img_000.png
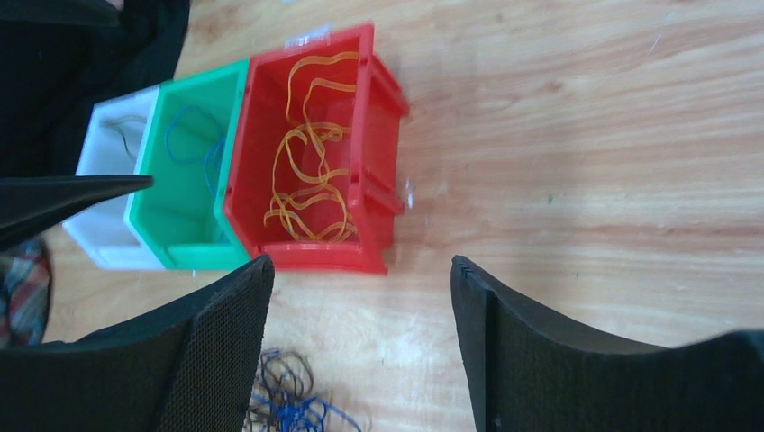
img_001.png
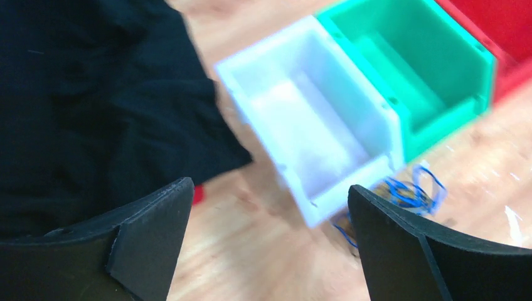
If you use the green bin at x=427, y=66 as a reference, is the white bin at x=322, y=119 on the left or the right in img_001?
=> left
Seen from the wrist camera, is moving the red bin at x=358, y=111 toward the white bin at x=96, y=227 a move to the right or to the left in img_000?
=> left
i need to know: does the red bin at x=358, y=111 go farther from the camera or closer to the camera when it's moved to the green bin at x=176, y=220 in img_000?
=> farther
